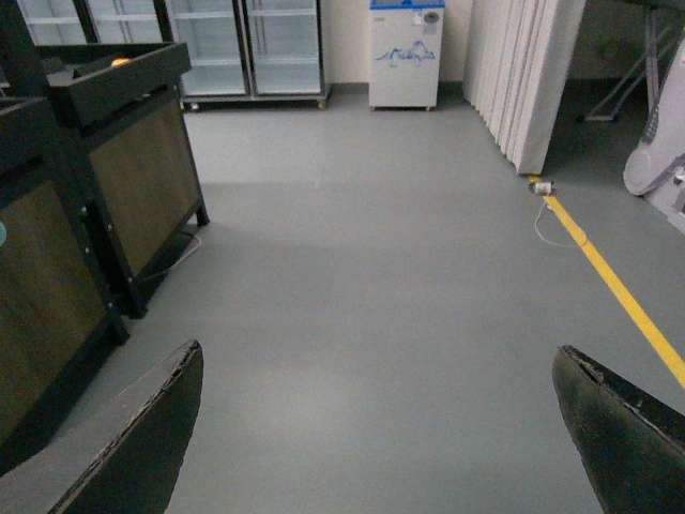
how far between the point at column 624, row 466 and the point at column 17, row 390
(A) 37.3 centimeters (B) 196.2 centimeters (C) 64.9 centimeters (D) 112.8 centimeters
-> D
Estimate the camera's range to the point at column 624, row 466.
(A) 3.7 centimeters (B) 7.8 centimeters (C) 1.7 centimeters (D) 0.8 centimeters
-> B
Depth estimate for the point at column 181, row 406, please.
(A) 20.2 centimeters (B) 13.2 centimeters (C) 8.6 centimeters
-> C
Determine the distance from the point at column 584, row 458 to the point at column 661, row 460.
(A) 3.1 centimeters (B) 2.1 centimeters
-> B
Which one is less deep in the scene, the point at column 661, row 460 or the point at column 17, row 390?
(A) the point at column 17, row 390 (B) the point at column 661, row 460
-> B
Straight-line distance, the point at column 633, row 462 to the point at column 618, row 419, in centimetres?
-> 0.7 centimeters
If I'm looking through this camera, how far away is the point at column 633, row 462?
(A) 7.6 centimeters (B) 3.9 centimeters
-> A
